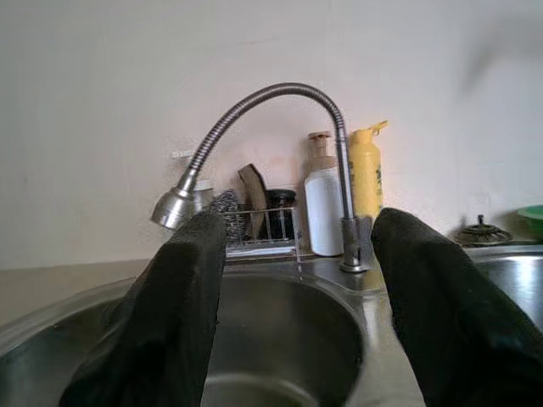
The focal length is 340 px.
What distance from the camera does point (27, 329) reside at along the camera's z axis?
0.411 m

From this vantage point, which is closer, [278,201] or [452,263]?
[452,263]

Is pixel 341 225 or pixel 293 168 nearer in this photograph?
pixel 341 225

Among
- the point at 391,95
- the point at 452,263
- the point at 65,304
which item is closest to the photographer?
the point at 452,263

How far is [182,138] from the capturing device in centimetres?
60.0

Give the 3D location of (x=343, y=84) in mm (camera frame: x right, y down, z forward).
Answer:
(117, -188, 557)

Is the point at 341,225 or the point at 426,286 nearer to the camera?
the point at 426,286

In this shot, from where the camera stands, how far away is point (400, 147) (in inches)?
21.89

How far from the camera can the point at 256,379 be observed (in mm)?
516

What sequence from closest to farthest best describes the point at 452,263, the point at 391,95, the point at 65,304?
1. the point at 452,263
2. the point at 65,304
3. the point at 391,95

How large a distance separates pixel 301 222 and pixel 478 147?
0.307m

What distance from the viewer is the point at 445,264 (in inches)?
2.65

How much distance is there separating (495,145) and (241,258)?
1.449 feet

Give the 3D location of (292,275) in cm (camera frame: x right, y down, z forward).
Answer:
(3.0, 10.9, 49.2)

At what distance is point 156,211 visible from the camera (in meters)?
0.345

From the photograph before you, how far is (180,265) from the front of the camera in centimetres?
6.7

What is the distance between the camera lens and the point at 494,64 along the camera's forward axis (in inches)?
20.78

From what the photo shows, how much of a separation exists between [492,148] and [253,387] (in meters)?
0.523

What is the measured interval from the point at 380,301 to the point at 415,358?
1.102 ft

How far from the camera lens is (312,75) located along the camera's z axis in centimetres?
56.2

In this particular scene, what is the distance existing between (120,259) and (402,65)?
23.88 inches

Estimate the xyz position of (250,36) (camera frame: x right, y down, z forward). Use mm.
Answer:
(-34, -271, 569)

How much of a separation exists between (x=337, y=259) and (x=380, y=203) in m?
0.112
